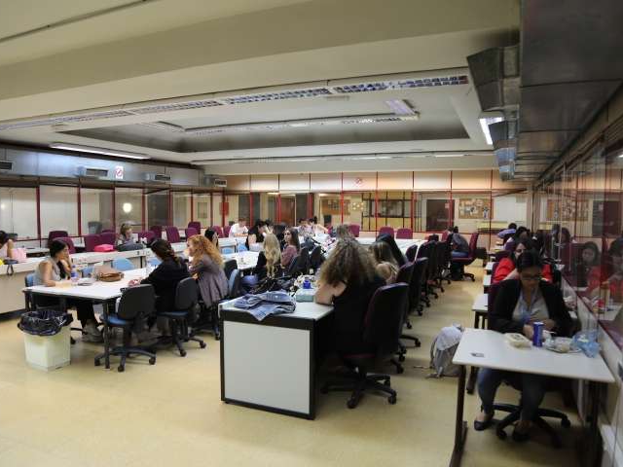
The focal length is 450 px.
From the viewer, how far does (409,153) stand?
1003 cm

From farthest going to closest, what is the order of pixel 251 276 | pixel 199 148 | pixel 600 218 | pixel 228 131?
pixel 199 148, pixel 228 131, pixel 251 276, pixel 600 218

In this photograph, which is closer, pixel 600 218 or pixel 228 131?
pixel 600 218

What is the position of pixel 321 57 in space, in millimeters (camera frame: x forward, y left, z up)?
(3484, -79, 1364)

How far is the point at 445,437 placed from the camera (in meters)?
3.15

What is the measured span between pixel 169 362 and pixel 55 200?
7177mm

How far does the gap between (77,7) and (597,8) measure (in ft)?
10.9

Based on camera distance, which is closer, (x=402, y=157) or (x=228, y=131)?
(x=228, y=131)

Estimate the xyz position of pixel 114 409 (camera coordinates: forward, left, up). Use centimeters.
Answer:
(354, 157, -140)

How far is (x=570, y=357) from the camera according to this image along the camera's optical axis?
8.79 ft

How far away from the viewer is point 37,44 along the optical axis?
402 centimetres

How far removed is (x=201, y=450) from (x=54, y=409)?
1.43 m

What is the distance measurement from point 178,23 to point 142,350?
314 cm

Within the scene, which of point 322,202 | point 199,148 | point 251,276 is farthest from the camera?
point 322,202

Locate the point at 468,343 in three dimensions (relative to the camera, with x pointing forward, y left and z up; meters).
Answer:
(2.92, -1.02, -0.72)

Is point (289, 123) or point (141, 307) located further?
point (289, 123)

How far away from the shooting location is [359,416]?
345 centimetres

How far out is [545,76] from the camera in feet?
7.49

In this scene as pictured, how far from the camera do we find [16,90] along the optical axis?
4609 mm

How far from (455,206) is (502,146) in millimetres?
7981

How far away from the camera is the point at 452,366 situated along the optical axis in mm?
4259

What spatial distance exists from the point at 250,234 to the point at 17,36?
5.97 meters

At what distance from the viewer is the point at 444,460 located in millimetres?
2865
